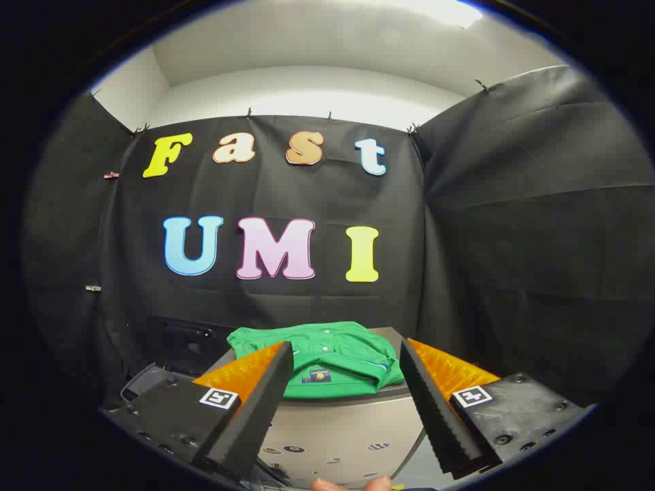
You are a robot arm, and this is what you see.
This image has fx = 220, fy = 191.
Which one's nearer, the spot at pixel (239, 219) or the spot at pixel (383, 170)?
Between the spot at pixel (383, 170) and the spot at pixel (239, 219), the nearer to the camera turns out to be the spot at pixel (239, 219).
Give me the range from the camera to the spot at pixel (331, 241).
The distance from the camera to the spot at pixel (331, 241) is 1059 mm.
Checking: how far is the spot at pixel (430, 200) from my camera right now?
The z-distance from the camera to the spot at pixel (430, 200) is 1048 mm.
What's the length of the vector from the spot at pixel (239, 219) to the spot at pixel (297, 315)?
The distance of the spot at pixel (239, 219) from the spot at pixel (297, 315) is about 568 mm.
Estimate depth: the spot at pixel (297, 315).
In camera coordinates, the spot at pixel (297, 315) has a depth of 967 mm.
Along the viewing direction, how far away is the spot at pixel (507, 159)?
The distance between the lens and the spot at pixel (507, 159) is 524 mm.
What is the direct line distance between the spot at pixel (414, 265) and the spot at pixel (430, 200)?
Between the spot at pixel (414, 265) and the spot at pixel (430, 200), the distance is 399 mm.
How far are the spot at pixel (507, 159) and the spot at pixel (383, 170) from each other?
The Euclidean distance from the spot at pixel (507, 159) to the spot at pixel (383, 170) measures 696 mm.
